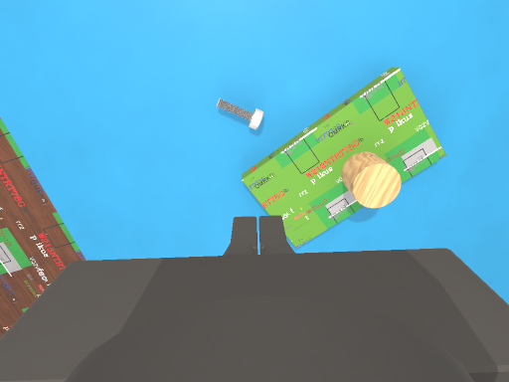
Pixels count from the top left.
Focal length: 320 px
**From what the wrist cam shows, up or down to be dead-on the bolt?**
up

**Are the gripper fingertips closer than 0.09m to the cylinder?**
no

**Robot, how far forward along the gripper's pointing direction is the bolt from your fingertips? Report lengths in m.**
0.193m

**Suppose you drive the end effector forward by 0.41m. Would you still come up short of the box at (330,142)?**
no

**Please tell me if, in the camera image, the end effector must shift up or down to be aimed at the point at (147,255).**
down

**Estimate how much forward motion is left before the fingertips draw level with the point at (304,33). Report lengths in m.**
0.205m

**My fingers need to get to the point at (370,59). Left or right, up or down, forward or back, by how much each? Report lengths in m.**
0.109m right / 0.066m up / 0.205m forward

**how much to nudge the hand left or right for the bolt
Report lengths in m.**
0.011m left

